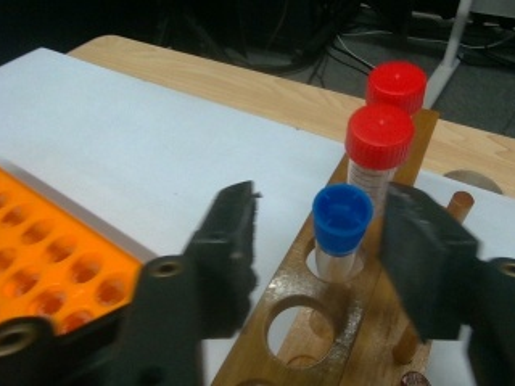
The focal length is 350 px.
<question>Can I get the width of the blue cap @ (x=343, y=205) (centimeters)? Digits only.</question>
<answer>1.5</answer>
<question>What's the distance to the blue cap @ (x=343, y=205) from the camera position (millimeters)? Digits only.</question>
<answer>97</answer>
